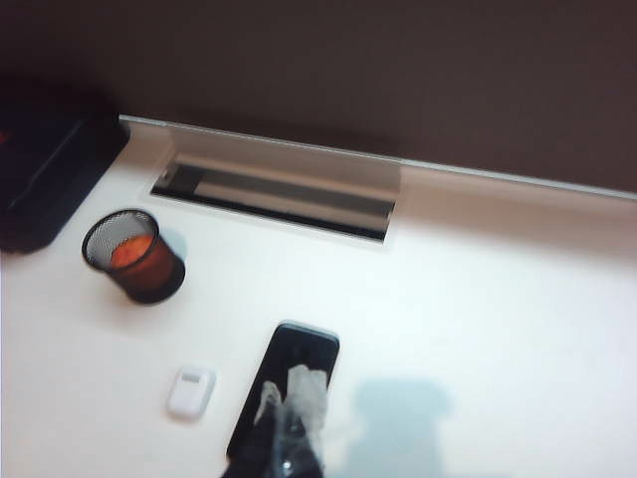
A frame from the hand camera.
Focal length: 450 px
straight-line distance the surface at (139, 436) to the surface at (556, 446):
440 millimeters
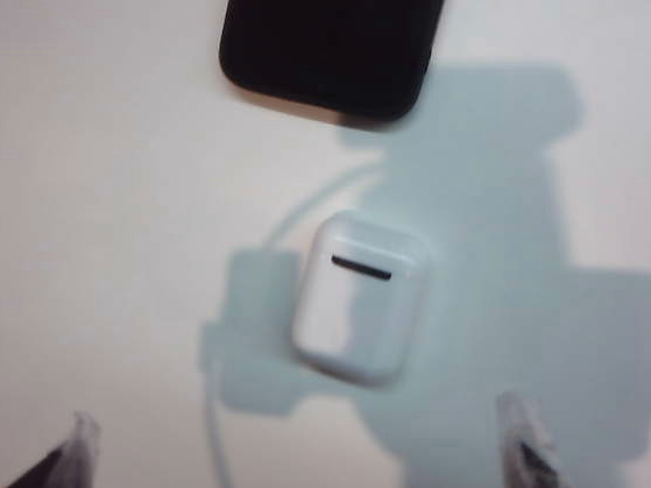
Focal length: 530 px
straight-line distance the surface at (607, 44) to the surface at (425, 264):
96 millimeters
